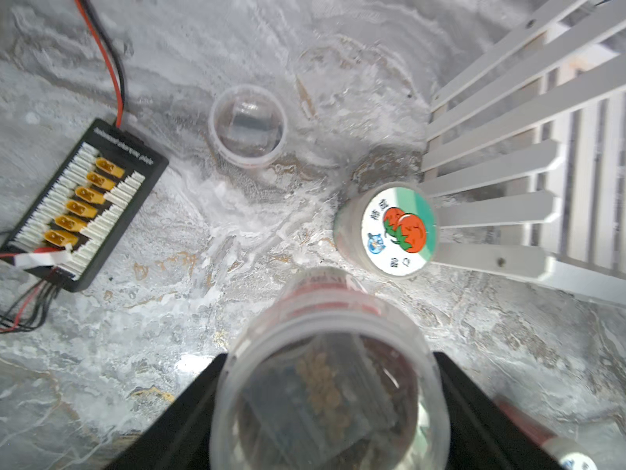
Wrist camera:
Input: Looking at this photo, is the point at x=262, y=136 or the point at x=271, y=201 farther from where the picture was taken?
Output: The point at x=271, y=201
Input: Estimate, in the real 3D scene, the distance from the point at x=582, y=337 to the point at x=468, y=305.
Output: 20 cm
Input: In this picture, how far from the camera is the point at x=443, y=301?
Output: 33 cm
Input: Judging by depth only, is the point at x=468, y=305 nearer to the viewer than the point at x=210, y=350? Yes or no?
Output: No
Input: For this image, determine the depth of the point at x=592, y=397.
Output: 37 cm
Input: Depth of the point at x=582, y=337 from the viewer?
Output: 37 cm
Input: Work out how far the point at x=262, y=136 is from the point at x=210, y=350.
Output: 21 cm
